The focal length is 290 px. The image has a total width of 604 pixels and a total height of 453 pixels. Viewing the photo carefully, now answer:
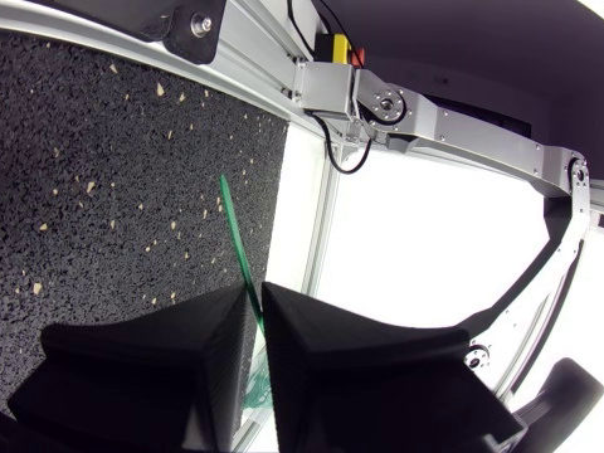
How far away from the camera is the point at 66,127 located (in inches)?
3.46

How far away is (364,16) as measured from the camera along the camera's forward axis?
171.5cm

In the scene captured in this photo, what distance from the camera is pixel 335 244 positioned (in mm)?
773

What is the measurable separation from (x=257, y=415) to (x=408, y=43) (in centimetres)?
270.6

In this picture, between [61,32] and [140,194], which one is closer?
[61,32]

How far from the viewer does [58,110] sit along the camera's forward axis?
8.1 cm

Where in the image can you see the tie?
(237, 239)

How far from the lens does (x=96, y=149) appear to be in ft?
0.355

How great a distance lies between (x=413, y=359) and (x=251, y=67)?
0.216m

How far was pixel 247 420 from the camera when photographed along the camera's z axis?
23.28 inches

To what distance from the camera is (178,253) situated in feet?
0.641

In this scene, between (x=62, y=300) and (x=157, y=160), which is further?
(x=157, y=160)

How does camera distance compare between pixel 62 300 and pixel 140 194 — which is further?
pixel 140 194

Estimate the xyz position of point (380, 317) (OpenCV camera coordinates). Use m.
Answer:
(0.232, 0.261, 0.777)

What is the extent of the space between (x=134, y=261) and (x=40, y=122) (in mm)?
101

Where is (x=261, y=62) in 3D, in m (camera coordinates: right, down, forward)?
(-0.029, -0.131, 0.201)

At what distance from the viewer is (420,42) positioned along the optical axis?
6.231 ft

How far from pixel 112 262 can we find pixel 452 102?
2.932 metres
